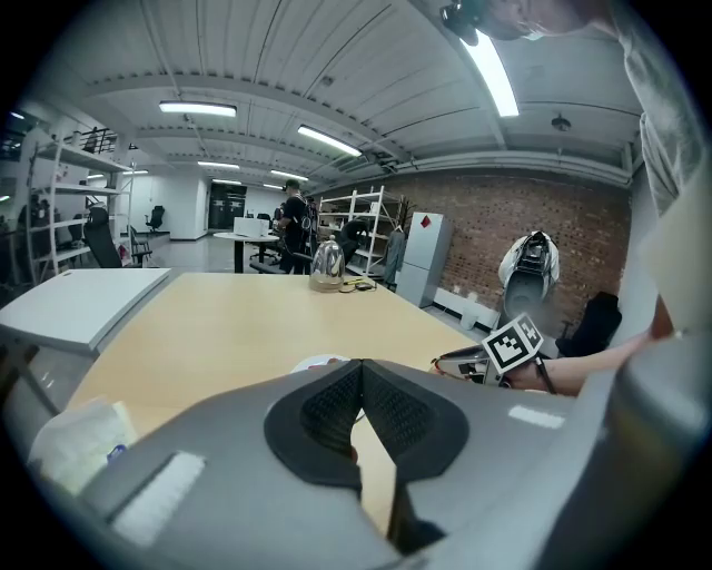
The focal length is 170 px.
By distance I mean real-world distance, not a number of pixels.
For the log: distance between the point at (471, 241) and the point at (204, 236)? Tell me briefly.
=> About 24.6 ft.
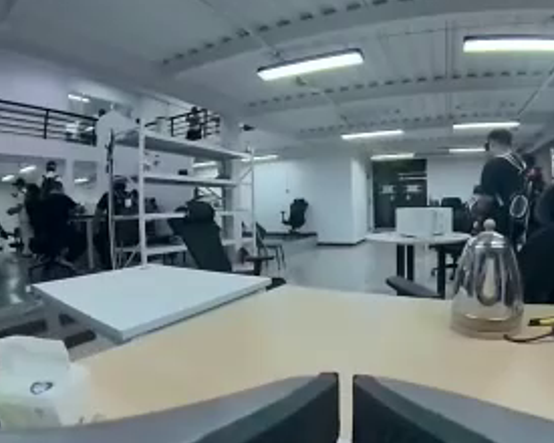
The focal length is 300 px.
For the log: distance between the point at (283, 23) and the point at (526, 331)? Tell me briefly.
=> About 10.5 ft.
